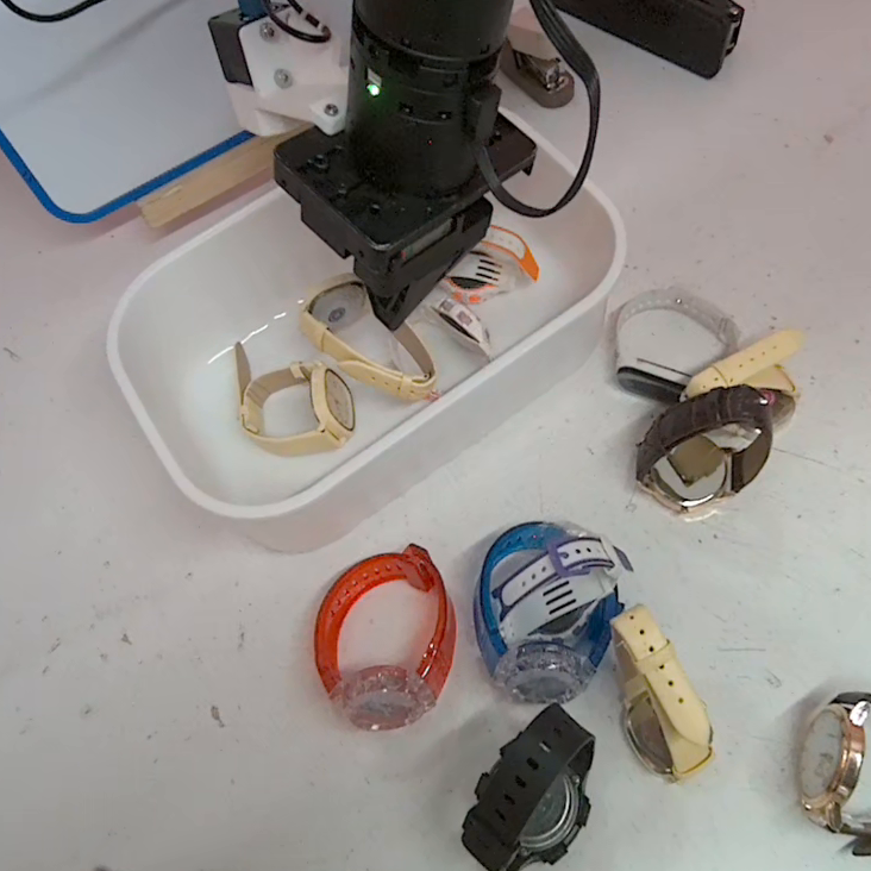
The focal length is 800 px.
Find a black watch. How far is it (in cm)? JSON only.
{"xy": [532, 791], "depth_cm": 28.4}
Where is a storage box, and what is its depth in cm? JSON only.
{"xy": [345, 517], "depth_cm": 38.4}
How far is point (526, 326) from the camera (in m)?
0.447
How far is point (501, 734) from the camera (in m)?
0.353
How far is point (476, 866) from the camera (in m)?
0.331
